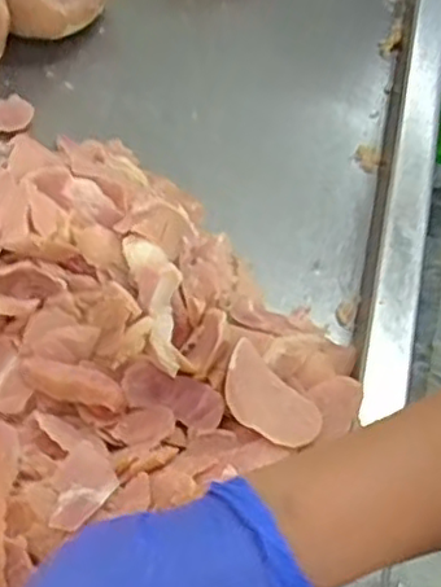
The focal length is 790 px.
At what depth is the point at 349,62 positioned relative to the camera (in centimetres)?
86.5

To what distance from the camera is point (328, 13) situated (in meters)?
0.925

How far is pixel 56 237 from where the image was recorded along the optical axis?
587mm

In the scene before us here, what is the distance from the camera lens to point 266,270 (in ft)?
2.287

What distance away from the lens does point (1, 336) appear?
571mm

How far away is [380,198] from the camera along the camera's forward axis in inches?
29.68

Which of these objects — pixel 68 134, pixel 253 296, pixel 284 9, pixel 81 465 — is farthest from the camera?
pixel 284 9

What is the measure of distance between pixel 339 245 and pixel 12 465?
0.349 meters

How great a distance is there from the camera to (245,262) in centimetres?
69.7

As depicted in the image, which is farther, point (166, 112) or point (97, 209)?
point (166, 112)

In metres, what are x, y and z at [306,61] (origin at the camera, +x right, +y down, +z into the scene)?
(0.089, -0.242, 0.855)

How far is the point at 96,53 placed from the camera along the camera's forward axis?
2.827 ft

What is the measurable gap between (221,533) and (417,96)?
583 millimetres

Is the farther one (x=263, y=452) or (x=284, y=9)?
(x=284, y=9)

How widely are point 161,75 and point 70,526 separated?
0.517 meters

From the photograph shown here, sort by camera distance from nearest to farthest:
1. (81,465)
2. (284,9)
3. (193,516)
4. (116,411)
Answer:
(193,516), (81,465), (116,411), (284,9)

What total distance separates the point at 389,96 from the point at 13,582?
59.5 cm

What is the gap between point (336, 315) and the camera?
673 millimetres

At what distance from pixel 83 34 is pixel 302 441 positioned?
0.541m

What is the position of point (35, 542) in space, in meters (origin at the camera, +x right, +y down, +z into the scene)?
(-0.119, 0.161, 0.494)

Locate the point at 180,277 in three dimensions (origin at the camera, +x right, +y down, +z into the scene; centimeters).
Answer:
(-3.1, -1.1, 60.9)

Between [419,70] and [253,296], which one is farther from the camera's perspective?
[419,70]

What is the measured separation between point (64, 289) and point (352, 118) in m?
0.378
